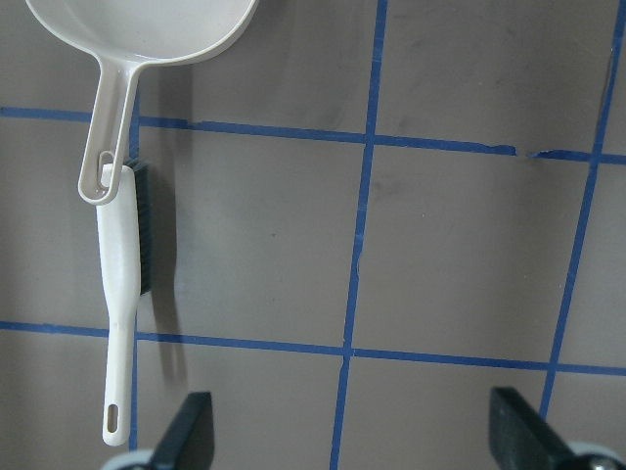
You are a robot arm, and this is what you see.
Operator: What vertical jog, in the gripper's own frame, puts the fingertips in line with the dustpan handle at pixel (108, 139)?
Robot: Up: 118 millimeters
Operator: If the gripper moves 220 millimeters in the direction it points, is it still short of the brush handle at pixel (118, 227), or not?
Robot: Yes
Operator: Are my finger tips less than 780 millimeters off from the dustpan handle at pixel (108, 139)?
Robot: Yes
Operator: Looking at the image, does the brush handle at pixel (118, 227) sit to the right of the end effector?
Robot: No
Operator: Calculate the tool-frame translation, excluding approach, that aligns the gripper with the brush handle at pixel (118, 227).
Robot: Left: 204 millimeters, up: 37 millimeters
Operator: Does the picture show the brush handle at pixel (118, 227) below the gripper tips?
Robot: No
